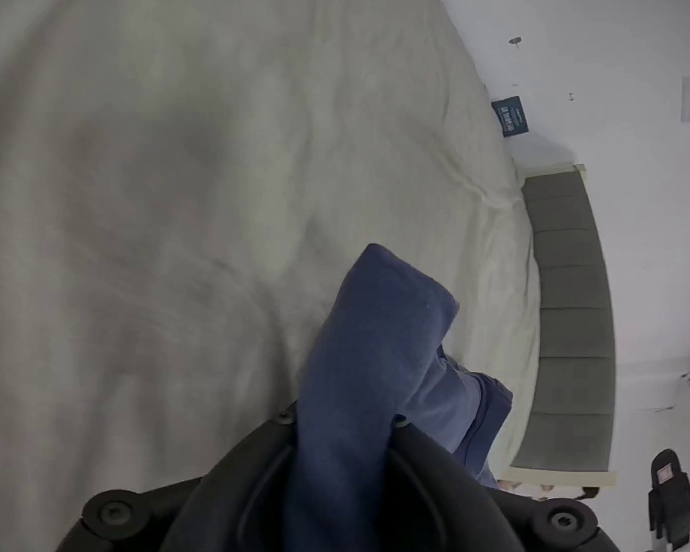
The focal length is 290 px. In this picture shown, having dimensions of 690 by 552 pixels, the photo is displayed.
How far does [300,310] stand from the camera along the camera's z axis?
11.8cm

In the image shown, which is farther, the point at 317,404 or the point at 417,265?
the point at 417,265

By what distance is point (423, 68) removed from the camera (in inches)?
9.79

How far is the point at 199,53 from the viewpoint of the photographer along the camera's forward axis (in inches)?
2.99

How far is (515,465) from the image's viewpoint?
587mm

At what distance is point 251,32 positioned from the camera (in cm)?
9.2

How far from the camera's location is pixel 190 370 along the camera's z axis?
8.1cm

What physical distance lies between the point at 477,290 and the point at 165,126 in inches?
13.73

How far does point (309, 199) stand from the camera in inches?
4.89

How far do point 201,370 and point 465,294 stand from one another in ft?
0.901

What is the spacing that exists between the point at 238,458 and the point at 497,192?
0.562 m

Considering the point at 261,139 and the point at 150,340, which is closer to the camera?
the point at 150,340

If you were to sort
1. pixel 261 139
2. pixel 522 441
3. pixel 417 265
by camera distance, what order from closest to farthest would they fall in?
pixel 261 139 < pixel 417 265 < pixel 522 441

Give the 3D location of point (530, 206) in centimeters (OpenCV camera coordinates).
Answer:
(72.6, -27.2, 96.0)

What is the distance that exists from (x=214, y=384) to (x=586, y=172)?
142.9cm

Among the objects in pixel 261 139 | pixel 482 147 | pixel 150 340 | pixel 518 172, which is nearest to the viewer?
pixel 150 340

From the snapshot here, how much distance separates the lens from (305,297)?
0.120m

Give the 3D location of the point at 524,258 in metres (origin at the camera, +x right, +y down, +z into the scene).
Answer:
(0.513, -0.051, 0.723)

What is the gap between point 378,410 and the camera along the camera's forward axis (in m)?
0.081

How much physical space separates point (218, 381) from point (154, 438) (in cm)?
3.0

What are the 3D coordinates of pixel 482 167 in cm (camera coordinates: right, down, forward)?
(22.1, -17.4, 40.8)

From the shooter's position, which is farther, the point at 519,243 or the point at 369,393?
the point at 519,243

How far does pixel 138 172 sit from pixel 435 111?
0.938 ft
